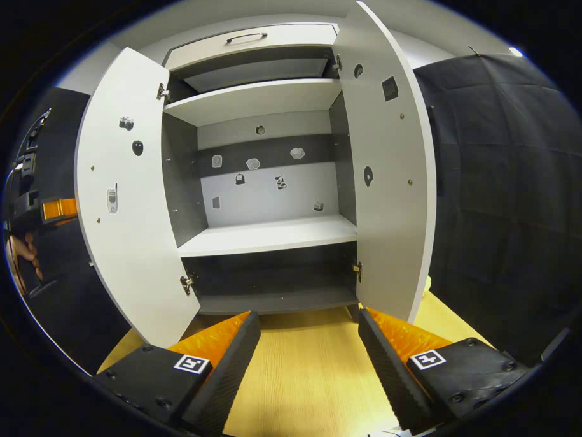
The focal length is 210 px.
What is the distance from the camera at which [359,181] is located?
1.276 feet

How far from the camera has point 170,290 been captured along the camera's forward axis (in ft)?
1.353

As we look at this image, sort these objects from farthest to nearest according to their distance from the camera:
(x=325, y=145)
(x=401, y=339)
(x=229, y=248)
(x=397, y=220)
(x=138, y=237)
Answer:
(x=325, y=145) > (x=229, y=248) > (x=138, y=237) > (x=397, y=220) > (x=401, y=339)

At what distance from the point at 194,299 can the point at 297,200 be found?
47.9cm

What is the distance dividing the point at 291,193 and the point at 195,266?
40.9 cm

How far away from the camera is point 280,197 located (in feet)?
2.176

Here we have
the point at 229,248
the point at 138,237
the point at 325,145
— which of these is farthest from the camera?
the point at 325,145

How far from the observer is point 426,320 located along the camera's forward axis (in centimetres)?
42.6

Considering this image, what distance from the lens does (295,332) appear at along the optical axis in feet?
1.582

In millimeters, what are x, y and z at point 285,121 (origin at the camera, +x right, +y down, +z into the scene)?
(-24, -364, 610)

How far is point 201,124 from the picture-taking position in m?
0.602

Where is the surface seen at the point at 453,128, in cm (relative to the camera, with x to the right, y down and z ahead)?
(75.9, -49.7, 64.6)

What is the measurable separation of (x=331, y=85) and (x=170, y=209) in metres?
0.553

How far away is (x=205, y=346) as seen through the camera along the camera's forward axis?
0.090 meters

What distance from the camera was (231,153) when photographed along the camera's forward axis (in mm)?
634

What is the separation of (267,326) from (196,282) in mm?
265

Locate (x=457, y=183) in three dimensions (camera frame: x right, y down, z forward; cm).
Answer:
(76.5, -19.1, 70.1)

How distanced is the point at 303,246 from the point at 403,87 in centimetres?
39.7

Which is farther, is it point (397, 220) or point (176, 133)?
point (176, 133)

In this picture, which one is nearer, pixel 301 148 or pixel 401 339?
pixel 401 339

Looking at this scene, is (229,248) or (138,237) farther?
(229,248)

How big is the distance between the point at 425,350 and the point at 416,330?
23 mm

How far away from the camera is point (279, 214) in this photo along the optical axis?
675 mm
